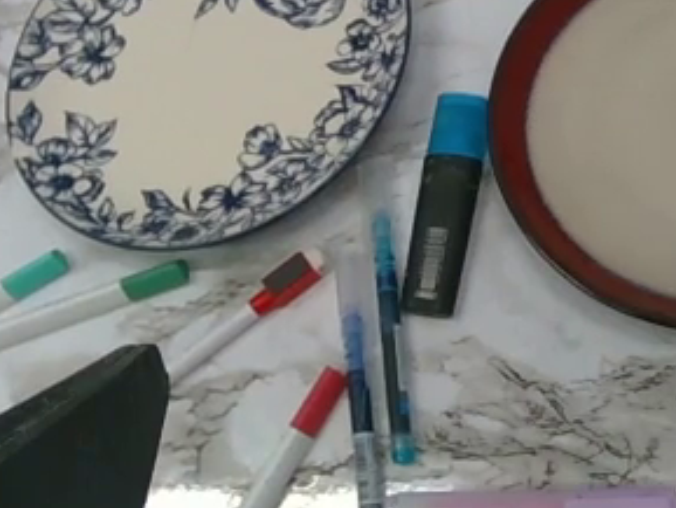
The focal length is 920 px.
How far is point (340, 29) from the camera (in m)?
0.464
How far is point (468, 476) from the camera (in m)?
0.382
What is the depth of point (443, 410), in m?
0.394
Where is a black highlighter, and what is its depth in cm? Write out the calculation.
Position in the image: (459, 129)
Edge pixels: (425, 314), (466, 95)
Span in the image = √((466 - 425)² + (314 - 95)²) = 223 px
Real span ≈ 10.5 cm
Depth = focal length · real span / span in the image = 920 · 10.5 / 223 = 43.3 cm
